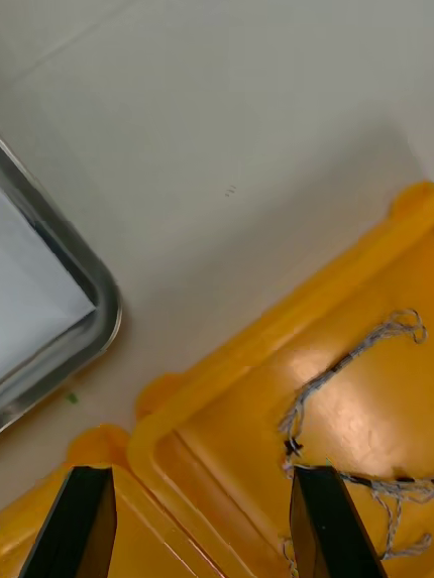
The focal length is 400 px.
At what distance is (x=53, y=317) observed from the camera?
27.2 centimetres

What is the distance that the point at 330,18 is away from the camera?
0.28 meters

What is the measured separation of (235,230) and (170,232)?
48 mm

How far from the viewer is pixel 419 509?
36.1 centimetres

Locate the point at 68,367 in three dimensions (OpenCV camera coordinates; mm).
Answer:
(-97, 51, 257)

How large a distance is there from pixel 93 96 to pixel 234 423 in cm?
25.8

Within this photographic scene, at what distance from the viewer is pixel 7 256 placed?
26.1cm

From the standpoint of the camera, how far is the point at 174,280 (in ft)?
0.95

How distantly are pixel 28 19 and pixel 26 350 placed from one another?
0.22m

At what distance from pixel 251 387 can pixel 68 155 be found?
0.704 ft

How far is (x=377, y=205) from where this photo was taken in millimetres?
314

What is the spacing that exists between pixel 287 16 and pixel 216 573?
380 millimetres

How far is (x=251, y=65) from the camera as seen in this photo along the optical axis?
27.8 cm

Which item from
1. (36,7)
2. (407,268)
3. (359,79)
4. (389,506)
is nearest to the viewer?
(36,7)

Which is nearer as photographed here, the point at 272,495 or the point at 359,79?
the point at 359,79

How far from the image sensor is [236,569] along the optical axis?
0.847 feet

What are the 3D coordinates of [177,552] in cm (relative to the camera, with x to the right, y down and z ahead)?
(-2.5, 16.5, 24.7)

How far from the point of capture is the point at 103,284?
0.874 ft

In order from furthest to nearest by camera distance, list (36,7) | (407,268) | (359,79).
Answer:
(407,268), (359,79), (36,7)

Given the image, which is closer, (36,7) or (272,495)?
(36,7)

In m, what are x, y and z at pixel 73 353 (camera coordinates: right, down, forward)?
(-0.096, 0.043, 0.262)

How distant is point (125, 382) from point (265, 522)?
0.554ft

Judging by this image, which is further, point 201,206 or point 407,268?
point 407,268
